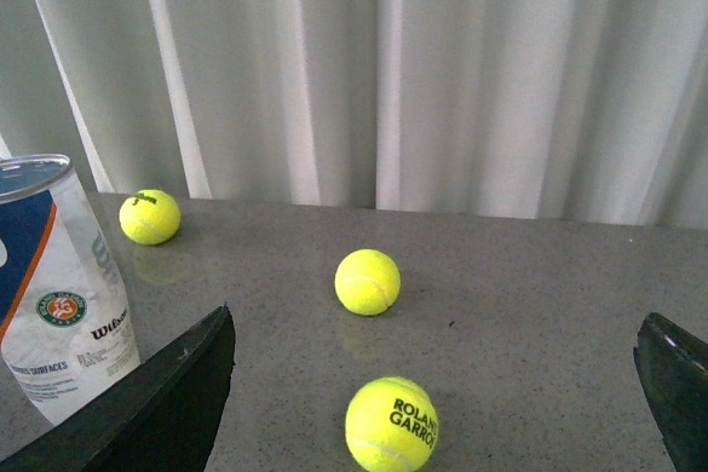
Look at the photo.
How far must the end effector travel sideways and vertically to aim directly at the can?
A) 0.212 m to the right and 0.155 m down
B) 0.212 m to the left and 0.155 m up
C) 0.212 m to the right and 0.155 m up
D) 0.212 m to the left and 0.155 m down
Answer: D
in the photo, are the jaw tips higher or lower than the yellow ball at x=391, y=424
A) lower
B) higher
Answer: B
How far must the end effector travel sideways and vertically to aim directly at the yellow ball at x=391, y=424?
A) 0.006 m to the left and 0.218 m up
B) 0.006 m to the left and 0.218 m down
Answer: B
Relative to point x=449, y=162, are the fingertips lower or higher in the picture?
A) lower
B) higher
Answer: A
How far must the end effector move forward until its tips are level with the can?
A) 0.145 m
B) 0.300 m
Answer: A
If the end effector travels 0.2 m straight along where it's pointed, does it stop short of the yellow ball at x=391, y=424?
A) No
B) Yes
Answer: A
